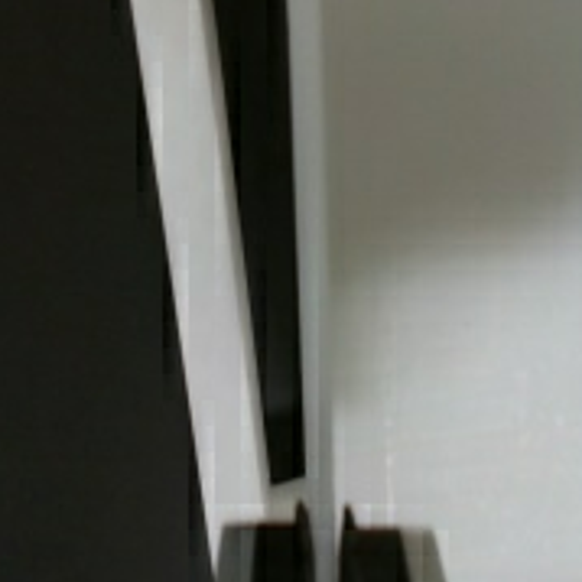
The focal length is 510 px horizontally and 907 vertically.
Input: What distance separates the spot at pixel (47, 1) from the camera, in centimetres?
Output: About 18.1 cm.
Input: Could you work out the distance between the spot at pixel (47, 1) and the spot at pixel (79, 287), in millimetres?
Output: Around 59 mm, point to point.
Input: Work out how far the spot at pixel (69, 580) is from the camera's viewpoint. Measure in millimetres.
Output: I'd estimate 216 mm.
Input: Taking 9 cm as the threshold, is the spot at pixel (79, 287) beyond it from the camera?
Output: Yes
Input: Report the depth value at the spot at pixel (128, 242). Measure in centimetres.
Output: The depth is 19.4 cm.
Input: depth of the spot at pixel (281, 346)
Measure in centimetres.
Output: About 19.6 cm from the camera.
